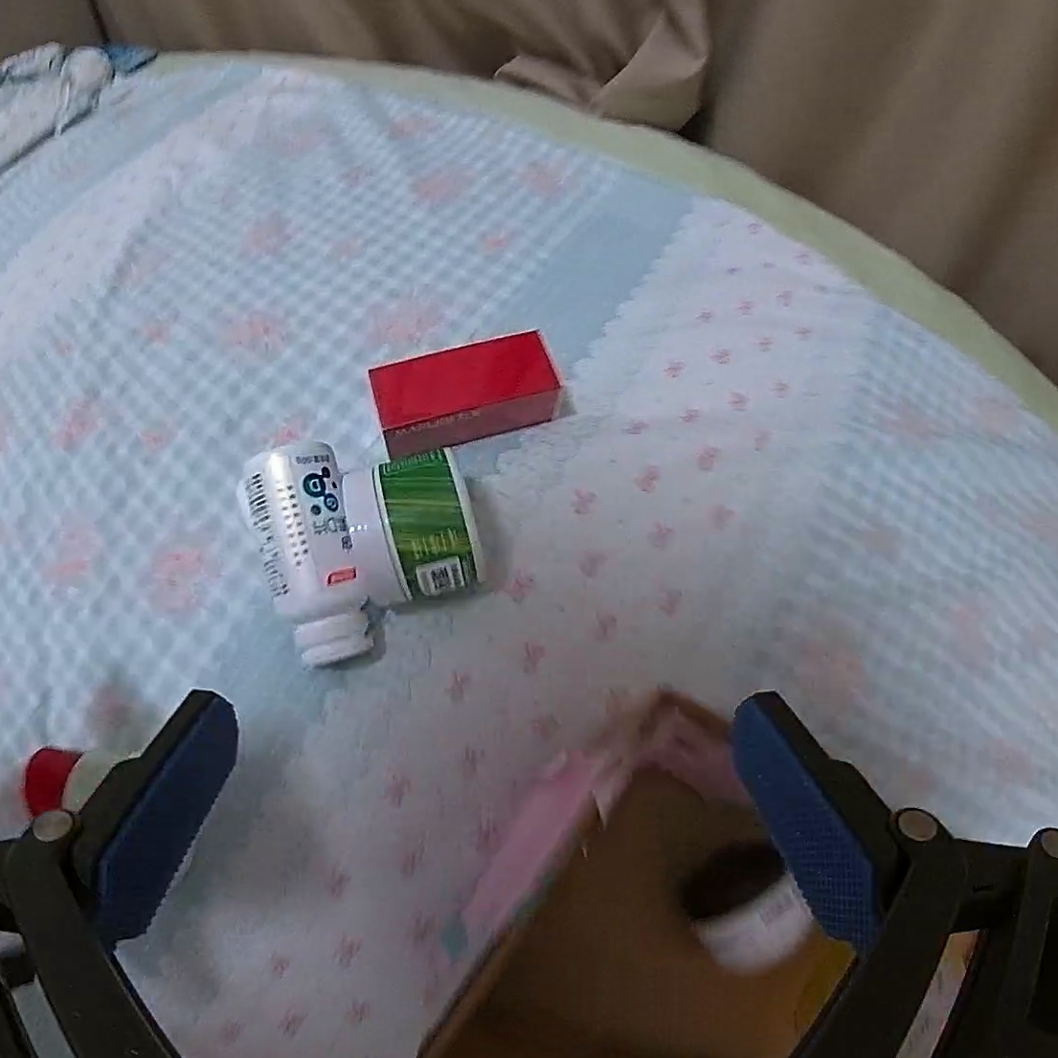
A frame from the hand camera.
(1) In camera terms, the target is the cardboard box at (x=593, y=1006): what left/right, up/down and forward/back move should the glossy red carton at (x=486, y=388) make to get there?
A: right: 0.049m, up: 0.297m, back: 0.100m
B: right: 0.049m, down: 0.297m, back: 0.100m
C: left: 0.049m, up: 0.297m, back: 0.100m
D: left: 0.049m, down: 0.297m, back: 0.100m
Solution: B: right: 0.049m, down: 0.297m, back: 0.100m
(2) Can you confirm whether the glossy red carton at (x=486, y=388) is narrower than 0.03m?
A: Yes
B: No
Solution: B: No
